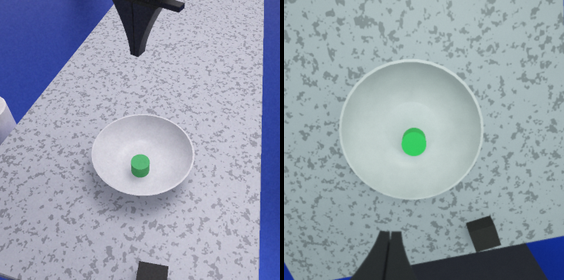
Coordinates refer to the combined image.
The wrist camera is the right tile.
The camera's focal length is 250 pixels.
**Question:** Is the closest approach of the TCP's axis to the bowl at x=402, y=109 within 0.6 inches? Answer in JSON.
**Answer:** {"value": false}

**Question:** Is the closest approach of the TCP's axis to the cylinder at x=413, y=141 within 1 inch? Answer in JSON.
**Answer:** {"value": true}

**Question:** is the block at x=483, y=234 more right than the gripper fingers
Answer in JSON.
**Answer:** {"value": true}

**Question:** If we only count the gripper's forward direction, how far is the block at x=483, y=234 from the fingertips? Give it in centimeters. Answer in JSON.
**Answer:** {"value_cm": 21.5}

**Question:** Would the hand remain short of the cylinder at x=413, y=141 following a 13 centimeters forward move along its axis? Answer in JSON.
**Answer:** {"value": true}

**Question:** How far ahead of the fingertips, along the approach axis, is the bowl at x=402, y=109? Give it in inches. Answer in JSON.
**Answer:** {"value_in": 9.4}

